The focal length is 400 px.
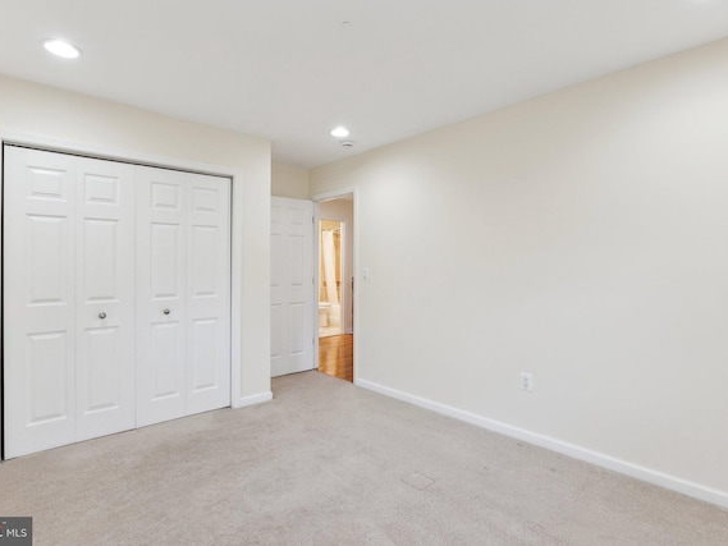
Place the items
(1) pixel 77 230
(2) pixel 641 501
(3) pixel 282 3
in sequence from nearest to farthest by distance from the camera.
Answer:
(3) pixel 282 3 → (2) pixel 641 501 → (1) pixel 77 230

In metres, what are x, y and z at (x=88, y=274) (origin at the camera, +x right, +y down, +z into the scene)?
(-1.99, 0.01, 2.85)

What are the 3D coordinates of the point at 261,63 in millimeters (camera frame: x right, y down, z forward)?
(-615, -1255, 2388)

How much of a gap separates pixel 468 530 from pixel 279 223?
3.57m

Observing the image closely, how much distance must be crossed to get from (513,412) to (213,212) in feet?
9.64

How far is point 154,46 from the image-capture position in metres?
2.19

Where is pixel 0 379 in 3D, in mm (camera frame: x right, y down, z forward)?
(-2334, 682, 2513)

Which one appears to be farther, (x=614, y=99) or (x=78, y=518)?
(x=614, y=99)

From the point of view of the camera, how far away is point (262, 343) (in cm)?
377

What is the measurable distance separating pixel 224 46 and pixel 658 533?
332 centimetres

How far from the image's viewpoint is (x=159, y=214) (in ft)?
10.4

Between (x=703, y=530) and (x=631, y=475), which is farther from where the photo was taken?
(x=631, y=475)

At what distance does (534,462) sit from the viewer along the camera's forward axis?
104 inches

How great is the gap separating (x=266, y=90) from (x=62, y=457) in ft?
9.24

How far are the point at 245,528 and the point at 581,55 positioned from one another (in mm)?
3116

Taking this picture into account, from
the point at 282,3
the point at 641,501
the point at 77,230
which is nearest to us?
the point at 282,3

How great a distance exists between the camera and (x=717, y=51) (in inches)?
87.6

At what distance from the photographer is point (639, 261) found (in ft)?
8.10

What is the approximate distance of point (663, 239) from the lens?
238 centimetres

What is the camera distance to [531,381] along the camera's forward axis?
9.68ft

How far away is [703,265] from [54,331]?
160 inches

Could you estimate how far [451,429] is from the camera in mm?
3186

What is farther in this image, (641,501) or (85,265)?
(85,265)
